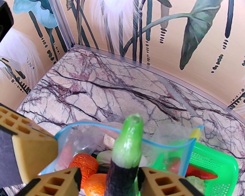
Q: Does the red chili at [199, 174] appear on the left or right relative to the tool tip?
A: right
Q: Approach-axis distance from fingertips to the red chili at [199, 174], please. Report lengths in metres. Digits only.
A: 0.044
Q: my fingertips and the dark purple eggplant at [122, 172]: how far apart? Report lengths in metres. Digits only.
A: 0.014
